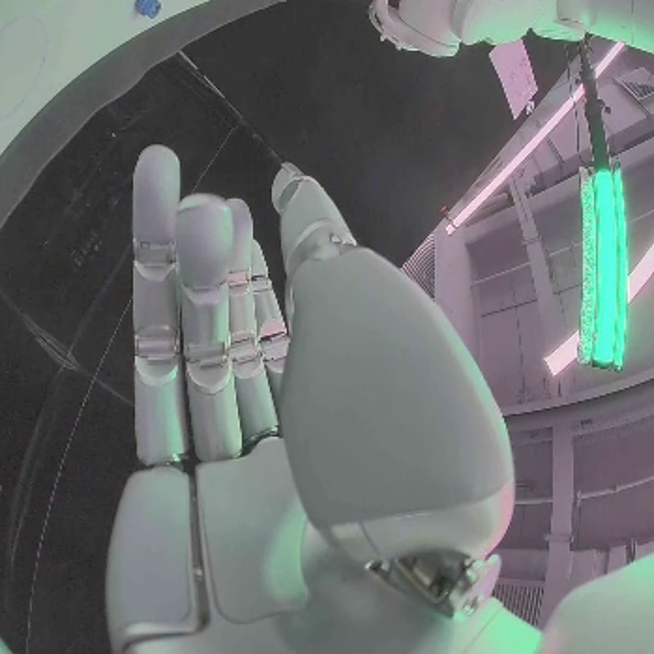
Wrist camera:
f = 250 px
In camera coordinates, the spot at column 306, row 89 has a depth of 75.0 cm.
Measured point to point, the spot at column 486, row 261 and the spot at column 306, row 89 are 282.6 cm apart.
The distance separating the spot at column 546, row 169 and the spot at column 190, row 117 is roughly 368.6 cm.
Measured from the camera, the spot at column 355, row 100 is 78.9 cm away.
